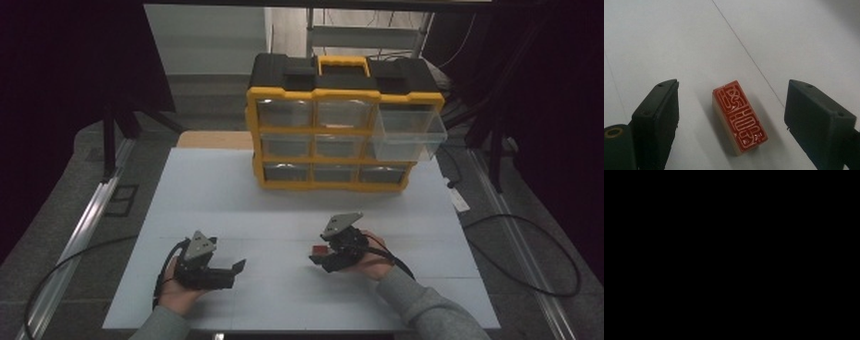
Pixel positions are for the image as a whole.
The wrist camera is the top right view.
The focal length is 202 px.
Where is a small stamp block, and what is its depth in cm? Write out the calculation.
Position in the image: (739, 116)
Edges: (722, 86), (753, 147)
Apparent size = sqrt((753 - 722)^2 + (147 - 86)^2) = 68 px
True size ≈ 3.5 cm
Distance = focal length * true size / apparent size = 202 * 3.5 / 68 = 10.4 cm
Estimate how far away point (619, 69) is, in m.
0.14
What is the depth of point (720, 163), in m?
0.12
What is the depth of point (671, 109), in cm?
8.5
